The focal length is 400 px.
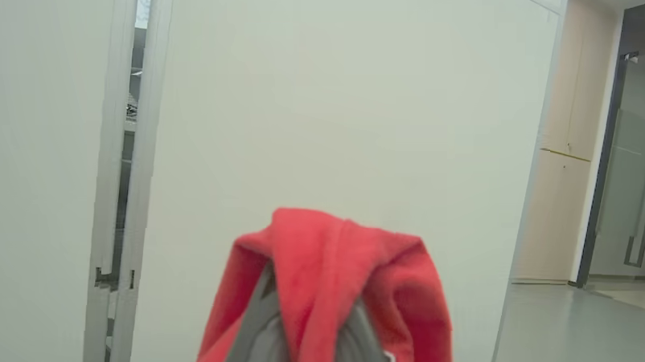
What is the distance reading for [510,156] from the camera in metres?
1.063

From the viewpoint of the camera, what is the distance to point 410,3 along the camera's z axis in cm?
89.6

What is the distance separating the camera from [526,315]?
9.139 feet

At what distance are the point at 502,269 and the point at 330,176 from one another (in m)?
0.584

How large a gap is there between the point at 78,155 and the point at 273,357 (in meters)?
0.690

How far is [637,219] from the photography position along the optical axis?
13.071 ft

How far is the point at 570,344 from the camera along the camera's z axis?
2.364 metres

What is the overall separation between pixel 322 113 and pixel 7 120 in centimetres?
54.6

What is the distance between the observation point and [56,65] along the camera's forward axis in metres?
0.605

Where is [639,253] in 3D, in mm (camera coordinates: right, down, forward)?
(3142, 723, 4038)

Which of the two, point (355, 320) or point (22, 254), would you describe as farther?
point (22, 254)

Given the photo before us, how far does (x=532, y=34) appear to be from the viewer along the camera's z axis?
1070 millimetres

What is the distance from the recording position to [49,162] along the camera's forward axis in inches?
23.93

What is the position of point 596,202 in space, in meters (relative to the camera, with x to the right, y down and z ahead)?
(2.488, 0.204, 3.741)

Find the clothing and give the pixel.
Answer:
[332, 272]

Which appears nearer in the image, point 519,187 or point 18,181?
point 18,181

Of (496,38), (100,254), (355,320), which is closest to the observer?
(355,320)

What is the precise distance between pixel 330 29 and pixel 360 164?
11.14 inches
